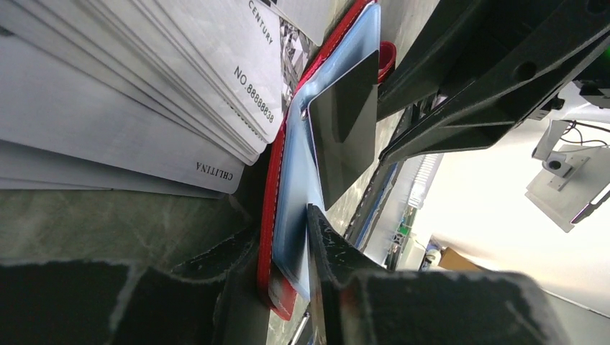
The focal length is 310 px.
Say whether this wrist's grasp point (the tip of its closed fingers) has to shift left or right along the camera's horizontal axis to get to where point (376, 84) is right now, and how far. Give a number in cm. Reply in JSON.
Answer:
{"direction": "right", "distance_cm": 4.6}

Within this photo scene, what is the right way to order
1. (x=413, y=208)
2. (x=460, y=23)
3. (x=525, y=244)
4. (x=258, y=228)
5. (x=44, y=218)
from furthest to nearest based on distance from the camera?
(x=525, y=244) → (x=413, y=208) → (x=460, y=23) → (x=258, y=228) → (x=44, y=218)

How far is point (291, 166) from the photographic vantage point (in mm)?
120

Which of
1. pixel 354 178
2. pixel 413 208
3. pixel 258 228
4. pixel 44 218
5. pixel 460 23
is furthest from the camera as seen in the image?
pixel 413 208

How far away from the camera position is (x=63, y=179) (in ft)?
0.20

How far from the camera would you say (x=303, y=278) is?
146mm

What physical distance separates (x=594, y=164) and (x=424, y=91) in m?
0.72

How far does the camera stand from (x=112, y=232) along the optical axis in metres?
0.08

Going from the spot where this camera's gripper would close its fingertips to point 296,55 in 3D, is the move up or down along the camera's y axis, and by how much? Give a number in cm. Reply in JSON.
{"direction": "up", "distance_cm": 5.8}

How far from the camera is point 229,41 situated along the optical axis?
0.08 m

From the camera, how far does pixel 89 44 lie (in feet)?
0.18

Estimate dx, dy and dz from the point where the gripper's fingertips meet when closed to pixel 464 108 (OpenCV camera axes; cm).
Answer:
(8.7, -5.1, 0.7)

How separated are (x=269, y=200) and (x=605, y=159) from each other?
84.1cm

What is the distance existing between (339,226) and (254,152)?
19.0 centimetres

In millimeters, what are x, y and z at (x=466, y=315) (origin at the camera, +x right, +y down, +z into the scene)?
(16, 14, 31)

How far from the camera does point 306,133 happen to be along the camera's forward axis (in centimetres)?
13.4

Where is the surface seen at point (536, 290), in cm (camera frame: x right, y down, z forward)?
(2.5, 1.2, 3.2)

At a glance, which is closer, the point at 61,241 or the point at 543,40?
the point at 61,241

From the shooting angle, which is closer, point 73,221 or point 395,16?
point 73,221

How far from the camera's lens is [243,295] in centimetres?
7.7

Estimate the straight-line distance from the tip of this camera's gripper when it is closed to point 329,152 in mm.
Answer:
37

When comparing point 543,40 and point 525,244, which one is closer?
point 543,40

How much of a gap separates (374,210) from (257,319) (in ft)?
0.96

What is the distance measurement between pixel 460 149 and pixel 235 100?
0.16 m

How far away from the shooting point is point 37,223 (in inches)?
2.46

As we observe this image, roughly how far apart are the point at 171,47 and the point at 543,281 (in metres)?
2.70

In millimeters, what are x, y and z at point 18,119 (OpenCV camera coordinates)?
(-46, -9, 49)
